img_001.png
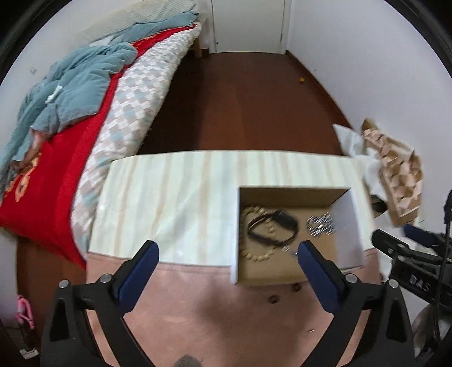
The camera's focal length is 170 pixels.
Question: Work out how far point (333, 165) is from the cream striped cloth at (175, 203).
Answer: Around 328 mm.

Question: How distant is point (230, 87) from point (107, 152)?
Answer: Around 1175 mm.

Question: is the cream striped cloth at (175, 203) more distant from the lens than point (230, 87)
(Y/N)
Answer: N.

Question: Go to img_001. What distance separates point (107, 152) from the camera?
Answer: Around 331 mm.

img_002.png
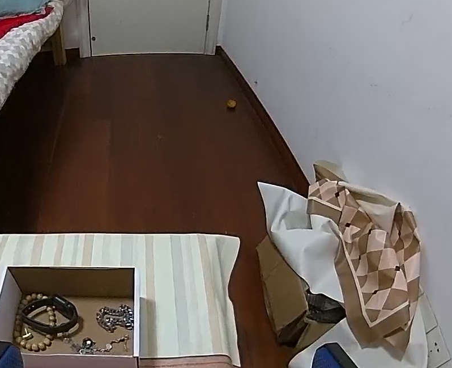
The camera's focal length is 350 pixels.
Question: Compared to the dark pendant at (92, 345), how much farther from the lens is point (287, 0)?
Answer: Around 959 mm.

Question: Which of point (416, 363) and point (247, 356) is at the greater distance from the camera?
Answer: Point (247, 356).

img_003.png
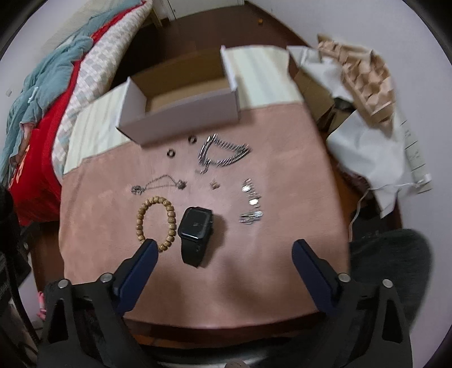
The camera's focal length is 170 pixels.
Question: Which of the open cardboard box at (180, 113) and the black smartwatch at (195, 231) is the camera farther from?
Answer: The open cardboard box.

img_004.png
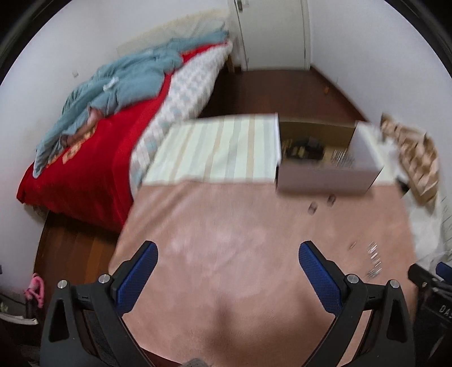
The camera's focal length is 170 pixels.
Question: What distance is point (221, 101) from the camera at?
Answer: Around 1399 mm.

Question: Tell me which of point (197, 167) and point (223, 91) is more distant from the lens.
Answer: Point (223, 91).

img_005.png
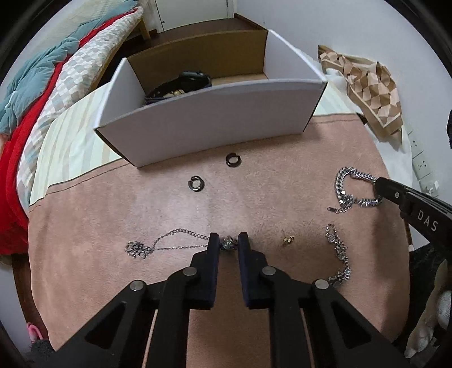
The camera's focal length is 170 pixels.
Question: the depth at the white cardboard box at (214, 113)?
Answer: Around 118 mm.

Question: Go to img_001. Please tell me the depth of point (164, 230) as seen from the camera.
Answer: Around 267 mm.

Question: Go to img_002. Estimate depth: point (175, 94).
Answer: Around 1886 mm.

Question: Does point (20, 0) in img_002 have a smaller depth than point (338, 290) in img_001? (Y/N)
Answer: N.

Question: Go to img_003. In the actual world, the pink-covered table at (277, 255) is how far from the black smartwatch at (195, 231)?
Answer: Around 110 mm.

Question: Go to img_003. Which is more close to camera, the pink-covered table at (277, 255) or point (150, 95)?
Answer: The pink-covered table at (277, 255).

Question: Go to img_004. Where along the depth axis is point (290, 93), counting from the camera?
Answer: Around 1343 mm.

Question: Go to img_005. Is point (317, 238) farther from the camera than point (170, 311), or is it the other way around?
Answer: Point (317, 238).

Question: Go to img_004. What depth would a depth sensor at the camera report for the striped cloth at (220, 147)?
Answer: Around 374 mm.

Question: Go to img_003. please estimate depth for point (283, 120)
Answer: Around 249 mm.

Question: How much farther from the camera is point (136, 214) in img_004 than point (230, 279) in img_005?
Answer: 184 mm.

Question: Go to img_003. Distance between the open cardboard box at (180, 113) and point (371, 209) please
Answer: Around 808 mm.

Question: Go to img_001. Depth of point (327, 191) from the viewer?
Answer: Around 225 mm.

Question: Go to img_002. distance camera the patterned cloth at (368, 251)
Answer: Around 793 mm.

